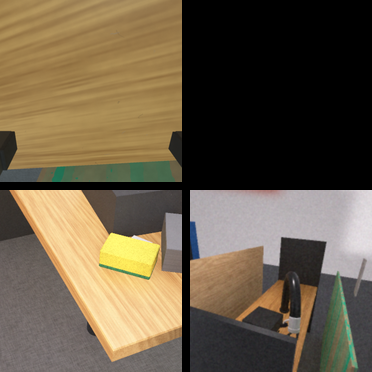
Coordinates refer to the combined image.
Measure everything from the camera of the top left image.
Query: What's the camera's distance to the point at column 7, row 0?
Result: Around 3.9 in
Query: Is the gap between the camera and the point at column 80, row 59 smaller than 2 in?
Result: Nope
Query: What's the distance from my viewpoint to the point at column 41, row 160?
Result: Around 6.8 in
